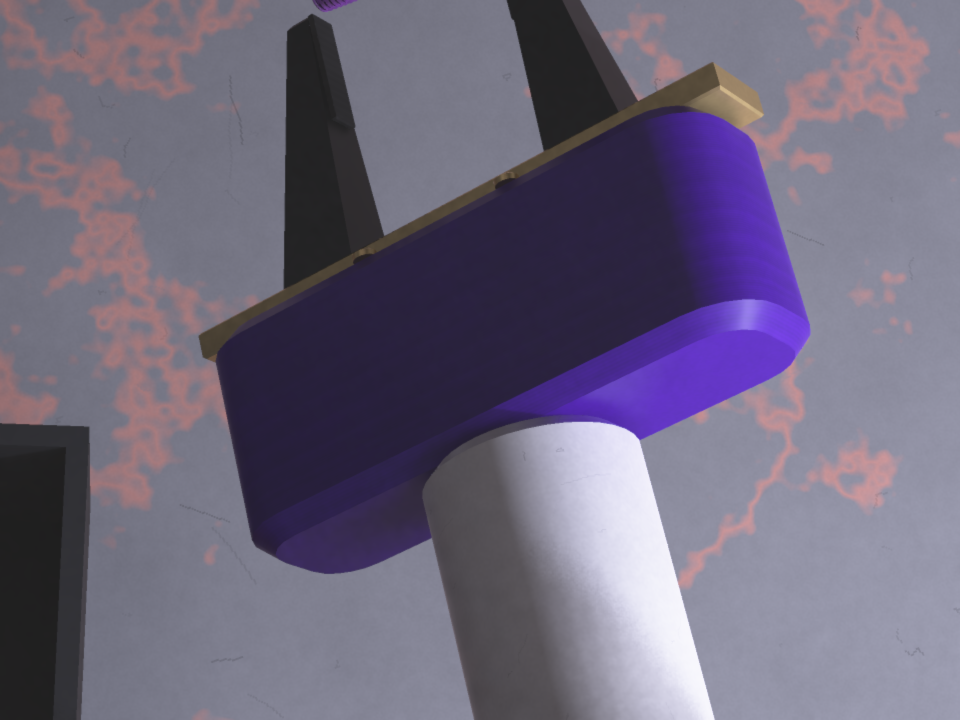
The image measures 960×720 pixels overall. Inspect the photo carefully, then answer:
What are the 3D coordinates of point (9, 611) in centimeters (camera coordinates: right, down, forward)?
(-12.4, 6.6, 75.8)

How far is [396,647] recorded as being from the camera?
771 mm

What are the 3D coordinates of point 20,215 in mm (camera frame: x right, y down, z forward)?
(-127, -40, 796)

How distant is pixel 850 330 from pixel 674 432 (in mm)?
61

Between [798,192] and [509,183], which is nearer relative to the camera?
[509,183]

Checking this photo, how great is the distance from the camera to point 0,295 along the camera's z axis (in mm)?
788

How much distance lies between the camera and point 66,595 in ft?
2.26

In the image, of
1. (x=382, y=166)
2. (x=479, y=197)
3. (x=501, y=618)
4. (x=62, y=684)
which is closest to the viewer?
(x=501, y=618)

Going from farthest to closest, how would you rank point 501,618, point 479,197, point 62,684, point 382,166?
point 382,166 → point 62,684 → point 479,197 → point 501,618

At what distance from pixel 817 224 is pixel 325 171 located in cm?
27.7

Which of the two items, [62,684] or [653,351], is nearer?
[653,351]

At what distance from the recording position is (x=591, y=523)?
0.52m

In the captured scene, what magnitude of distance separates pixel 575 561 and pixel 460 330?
2.07 inches

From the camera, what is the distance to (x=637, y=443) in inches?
21.07

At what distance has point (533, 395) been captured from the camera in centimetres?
52.4

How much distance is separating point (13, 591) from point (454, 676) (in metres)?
0.12

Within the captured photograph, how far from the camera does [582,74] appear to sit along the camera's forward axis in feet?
1.80

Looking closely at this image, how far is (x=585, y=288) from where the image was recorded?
523 millimetres

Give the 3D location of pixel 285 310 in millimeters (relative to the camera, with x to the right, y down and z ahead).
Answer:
(-38, -10, 561)

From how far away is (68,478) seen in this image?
0.70m

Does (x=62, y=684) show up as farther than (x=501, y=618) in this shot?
Yes

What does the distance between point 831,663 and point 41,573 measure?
21.5 centimetres

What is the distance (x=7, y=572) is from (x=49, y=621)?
0.057 feet
